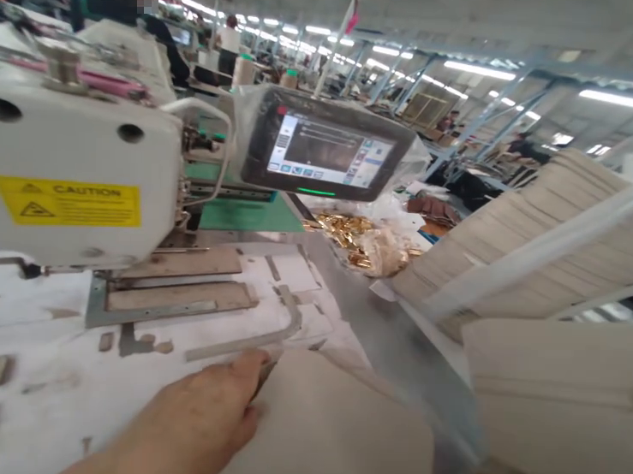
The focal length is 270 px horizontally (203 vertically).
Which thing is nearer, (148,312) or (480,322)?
(148,312)

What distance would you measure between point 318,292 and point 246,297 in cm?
12.3

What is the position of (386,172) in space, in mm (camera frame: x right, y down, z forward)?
(100, -124, 405)

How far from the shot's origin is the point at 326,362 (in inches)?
12.04

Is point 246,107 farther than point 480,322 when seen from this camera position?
No

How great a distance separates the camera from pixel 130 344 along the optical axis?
256 millimetres

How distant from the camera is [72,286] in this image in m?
0.28

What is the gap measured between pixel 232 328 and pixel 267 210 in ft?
1.23

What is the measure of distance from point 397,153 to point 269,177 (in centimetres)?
18.3

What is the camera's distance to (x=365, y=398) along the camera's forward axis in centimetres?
27.6

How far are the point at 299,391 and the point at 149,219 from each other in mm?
256

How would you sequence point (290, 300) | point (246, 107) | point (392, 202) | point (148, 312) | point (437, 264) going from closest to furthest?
point (148, 312)
point (246, 107)
point (290, 300)
point (437, 264)
point (392, 202)

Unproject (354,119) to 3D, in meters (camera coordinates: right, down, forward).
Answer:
(0.044, -0.182, 0.325)

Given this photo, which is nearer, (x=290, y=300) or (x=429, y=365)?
(x=290, y=300)

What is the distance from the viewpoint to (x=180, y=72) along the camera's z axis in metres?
1.67

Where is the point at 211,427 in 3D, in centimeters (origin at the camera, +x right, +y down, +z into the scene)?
(-6.3, 15.4, 15.8)

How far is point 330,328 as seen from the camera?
35.7 cm

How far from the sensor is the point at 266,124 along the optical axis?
0.964 feet

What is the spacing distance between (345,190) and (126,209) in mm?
295

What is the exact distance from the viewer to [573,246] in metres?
0.33

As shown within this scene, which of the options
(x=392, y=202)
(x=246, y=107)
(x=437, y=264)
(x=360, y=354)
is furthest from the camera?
(x=392, y=202)

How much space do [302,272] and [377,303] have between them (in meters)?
0.17

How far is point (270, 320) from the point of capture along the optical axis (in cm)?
34.0
